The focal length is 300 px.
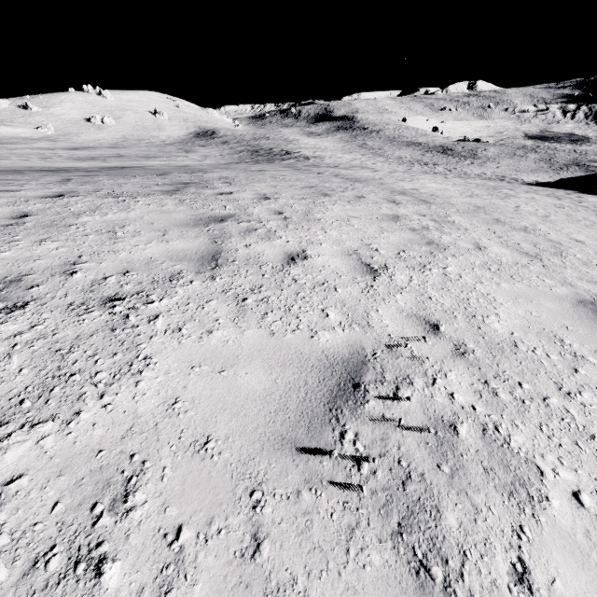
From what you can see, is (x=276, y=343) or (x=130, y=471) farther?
(x=276, y=343)

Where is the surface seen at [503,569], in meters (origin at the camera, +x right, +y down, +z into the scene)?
(0.97, 1.28, 1.41)

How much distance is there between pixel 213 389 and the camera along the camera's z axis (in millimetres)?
2100

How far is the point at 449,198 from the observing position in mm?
12414

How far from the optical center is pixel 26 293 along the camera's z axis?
2.81 metres

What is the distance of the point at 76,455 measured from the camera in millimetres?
1605

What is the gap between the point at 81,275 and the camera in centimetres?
320

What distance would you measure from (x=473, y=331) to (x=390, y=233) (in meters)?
3.20

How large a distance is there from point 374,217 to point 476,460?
19.0ft

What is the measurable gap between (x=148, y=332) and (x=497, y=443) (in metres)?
2.75

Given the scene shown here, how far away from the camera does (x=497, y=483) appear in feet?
5.81

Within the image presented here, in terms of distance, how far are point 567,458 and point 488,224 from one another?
26.4ft

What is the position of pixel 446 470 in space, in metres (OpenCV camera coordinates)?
(0.89, 1.04, 1.80)

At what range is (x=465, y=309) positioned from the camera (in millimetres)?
3619

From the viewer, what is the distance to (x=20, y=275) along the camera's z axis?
3064mm

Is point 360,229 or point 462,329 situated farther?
point 360,229

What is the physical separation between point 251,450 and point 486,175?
4848 centimetres

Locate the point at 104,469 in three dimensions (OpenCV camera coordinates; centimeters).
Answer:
(-101, 90, 156)

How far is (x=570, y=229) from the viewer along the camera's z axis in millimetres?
9266

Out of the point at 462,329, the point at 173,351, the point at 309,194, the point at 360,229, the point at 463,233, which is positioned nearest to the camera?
the point at 173,351

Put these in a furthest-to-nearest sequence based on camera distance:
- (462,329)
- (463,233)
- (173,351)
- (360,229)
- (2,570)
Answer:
(463,233)
(360,229)
(462,329)
(173,351)
(2,570)

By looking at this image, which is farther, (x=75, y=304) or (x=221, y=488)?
(x=75, y=304)

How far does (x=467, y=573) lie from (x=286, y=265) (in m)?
3.29
